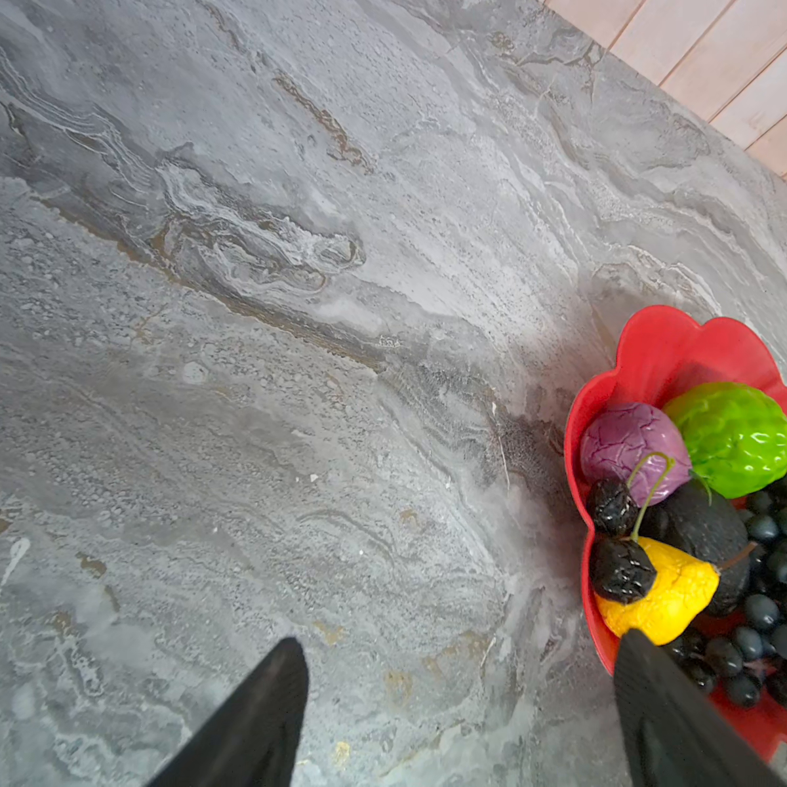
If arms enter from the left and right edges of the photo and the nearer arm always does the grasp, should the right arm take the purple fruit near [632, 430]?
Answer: Yes.
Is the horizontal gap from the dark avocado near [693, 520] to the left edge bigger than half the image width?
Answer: Yes.
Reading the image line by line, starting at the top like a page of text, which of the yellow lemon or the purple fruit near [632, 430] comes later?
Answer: The yellow lemon.
